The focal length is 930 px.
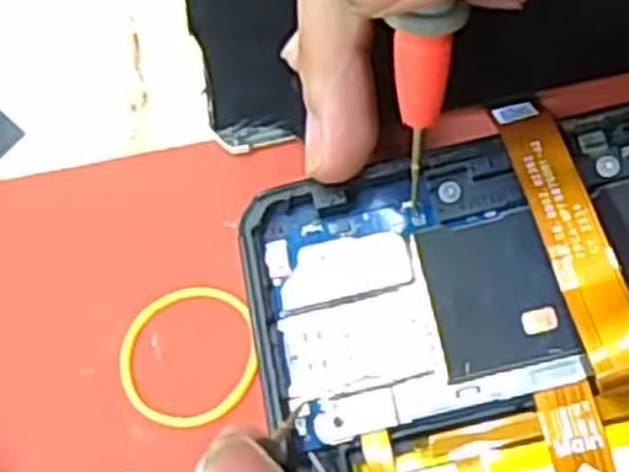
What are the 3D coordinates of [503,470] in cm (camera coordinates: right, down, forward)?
(3.3, 4.1, 16.3)

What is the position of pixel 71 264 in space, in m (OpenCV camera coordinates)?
(-0.050, 0.006, 0.199)

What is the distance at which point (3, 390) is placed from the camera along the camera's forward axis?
19.1 centimetres

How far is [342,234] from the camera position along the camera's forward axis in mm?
185

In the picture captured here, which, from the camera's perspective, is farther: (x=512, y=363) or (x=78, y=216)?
(x=78, y=216)

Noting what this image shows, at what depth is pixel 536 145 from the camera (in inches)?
6.98

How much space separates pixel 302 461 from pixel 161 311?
0.140 feet

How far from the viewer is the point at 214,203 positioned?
0.649 feet

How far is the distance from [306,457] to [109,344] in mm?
47

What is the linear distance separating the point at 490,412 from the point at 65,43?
0.449ft

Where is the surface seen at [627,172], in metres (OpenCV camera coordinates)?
(0.061, -0.012, 0.178)

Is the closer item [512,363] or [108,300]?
[512,363]

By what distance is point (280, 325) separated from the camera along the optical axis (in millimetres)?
180

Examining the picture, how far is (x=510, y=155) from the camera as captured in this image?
0.586 ft

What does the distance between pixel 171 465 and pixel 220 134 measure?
0.068 m

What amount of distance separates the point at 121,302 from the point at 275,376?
3.8cm

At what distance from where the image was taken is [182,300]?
19.1 centimetres

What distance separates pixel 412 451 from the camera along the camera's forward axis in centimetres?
16.9

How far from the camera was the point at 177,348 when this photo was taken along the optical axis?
0.187 m
